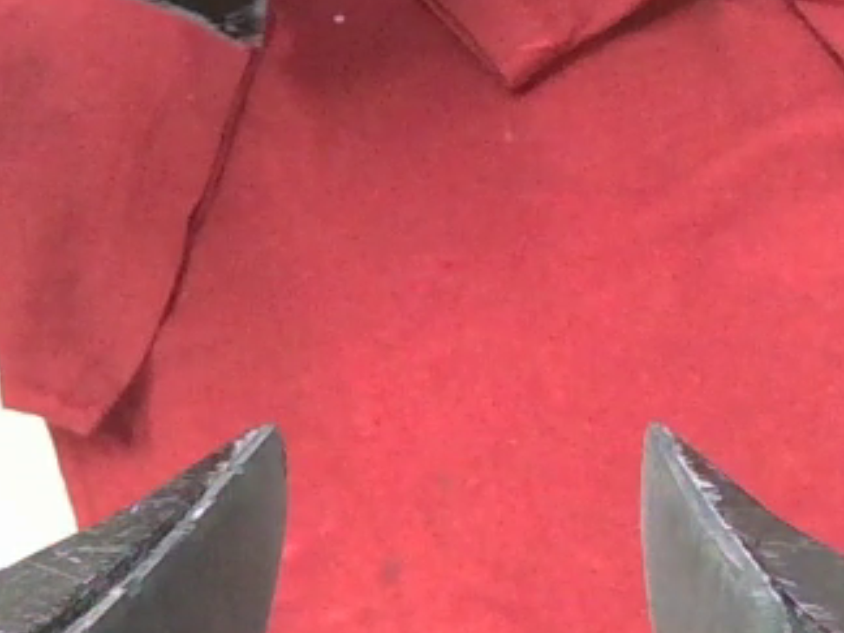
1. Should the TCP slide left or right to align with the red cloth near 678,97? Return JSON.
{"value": "right"}
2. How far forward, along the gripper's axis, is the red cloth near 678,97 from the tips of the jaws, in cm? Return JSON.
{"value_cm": 19.9}
